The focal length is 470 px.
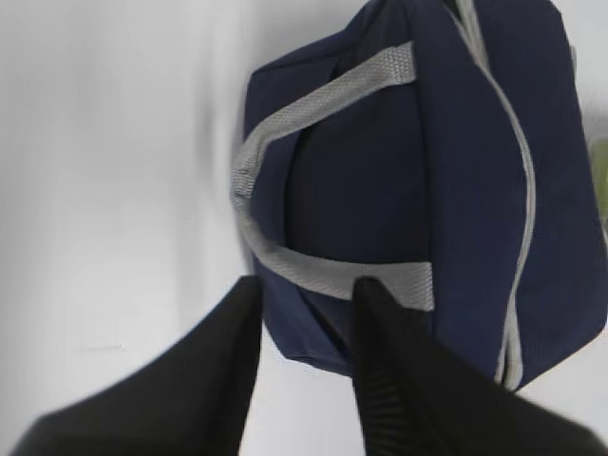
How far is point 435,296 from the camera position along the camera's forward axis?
19.2 centimetres

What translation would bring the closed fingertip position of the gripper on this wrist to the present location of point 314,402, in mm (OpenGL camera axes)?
(7, -127, -272)

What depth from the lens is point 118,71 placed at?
368mm

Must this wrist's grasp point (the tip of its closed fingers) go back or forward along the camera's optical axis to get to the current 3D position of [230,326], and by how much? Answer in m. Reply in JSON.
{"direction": "back", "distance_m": 0.029}

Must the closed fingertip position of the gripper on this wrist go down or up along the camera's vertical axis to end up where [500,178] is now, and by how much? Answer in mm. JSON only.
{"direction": "up", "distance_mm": 46}

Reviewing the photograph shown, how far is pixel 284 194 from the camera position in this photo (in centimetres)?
28.3

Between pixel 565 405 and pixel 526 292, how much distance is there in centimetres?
32.8

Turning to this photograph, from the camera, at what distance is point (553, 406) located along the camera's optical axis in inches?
18.20

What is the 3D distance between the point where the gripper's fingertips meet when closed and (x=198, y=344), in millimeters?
43

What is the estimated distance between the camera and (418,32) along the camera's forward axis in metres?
0.22

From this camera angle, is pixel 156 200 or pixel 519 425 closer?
pixel 519 425

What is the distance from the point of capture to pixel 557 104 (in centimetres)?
23.5

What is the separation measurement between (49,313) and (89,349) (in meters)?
0.04

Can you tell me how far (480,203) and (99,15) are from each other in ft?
1.07

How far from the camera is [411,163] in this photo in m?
0.21

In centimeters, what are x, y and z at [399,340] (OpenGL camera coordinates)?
(1.8, -2.4, -8.8)

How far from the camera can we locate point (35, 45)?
352mm

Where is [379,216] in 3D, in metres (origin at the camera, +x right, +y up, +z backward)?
(0.036, -0.002, -0.222)

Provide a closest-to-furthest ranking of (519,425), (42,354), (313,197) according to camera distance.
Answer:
(519,425) → (313,197) → (42,354)

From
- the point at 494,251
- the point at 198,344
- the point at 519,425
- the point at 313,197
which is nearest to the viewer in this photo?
the point at 519,425

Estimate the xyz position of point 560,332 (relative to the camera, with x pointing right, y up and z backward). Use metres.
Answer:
(0.124, -0.058, -0.228)

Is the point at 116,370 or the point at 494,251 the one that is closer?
the point at 494,251

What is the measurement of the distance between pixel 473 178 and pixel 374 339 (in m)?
0.12

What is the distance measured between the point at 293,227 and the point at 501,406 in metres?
0.21

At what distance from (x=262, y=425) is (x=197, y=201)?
187mm

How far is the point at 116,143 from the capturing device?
1.190 feet

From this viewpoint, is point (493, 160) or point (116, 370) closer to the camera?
point (493, 160)
